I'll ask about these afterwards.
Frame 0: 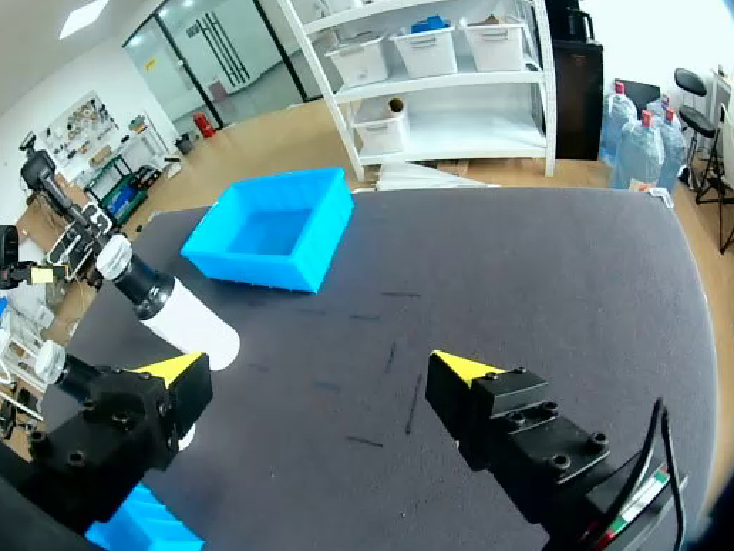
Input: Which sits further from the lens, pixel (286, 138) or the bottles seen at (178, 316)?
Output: pixel (286, 138)
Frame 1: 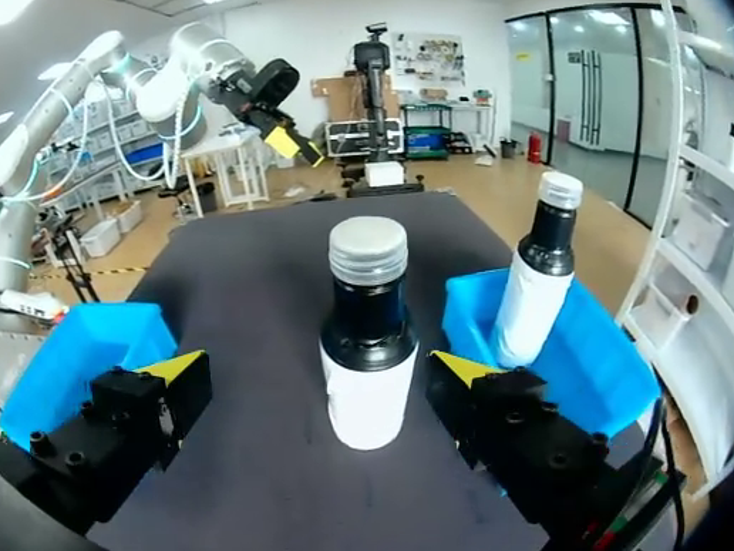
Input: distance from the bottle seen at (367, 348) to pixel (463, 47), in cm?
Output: 492.9
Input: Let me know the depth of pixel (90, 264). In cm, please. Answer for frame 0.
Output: 238.3
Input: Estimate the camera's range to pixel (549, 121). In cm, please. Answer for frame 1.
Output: 323.7
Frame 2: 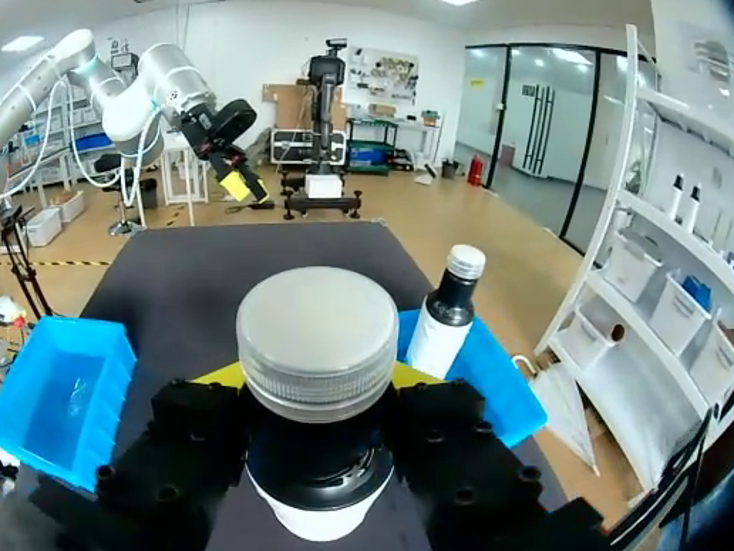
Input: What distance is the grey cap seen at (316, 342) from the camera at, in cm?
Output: 7.8
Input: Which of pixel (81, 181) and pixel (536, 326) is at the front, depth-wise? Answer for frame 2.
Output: pixel (536, 326)
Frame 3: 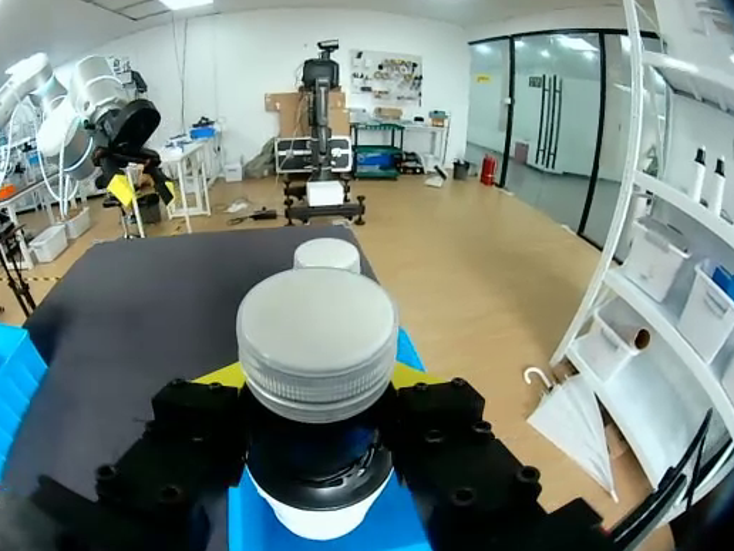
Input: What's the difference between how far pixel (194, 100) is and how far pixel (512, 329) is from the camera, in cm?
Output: 155.2
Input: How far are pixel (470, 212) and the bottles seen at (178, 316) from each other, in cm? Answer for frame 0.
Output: 36.7
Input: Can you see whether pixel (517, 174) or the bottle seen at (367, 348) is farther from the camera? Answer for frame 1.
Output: pixel (517, 174)
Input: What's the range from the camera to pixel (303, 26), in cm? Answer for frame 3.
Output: 298.3
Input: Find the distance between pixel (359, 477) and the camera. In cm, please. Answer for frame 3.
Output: 9.6
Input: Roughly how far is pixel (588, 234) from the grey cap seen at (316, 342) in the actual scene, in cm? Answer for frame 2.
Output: 364.9
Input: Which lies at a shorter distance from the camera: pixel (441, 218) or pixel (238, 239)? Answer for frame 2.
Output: pixel (238, 239)
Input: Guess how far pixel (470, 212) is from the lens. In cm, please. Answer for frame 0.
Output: 37.5
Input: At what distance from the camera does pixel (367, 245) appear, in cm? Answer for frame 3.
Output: 230.1
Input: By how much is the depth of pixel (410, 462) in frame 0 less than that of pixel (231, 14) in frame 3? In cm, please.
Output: 236.7
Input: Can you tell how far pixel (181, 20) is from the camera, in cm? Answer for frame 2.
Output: 235.3
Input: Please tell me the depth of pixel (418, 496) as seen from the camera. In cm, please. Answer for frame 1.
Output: 19.9
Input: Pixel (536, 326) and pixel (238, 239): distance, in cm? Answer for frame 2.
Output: 183.7
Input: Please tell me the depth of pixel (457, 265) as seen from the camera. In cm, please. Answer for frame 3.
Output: 212.1
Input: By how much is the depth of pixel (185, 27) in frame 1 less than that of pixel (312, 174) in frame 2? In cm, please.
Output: 221.2
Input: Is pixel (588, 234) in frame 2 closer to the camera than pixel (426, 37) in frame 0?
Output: nope
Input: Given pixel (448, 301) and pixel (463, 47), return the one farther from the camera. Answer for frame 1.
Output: pixel (463, 47)
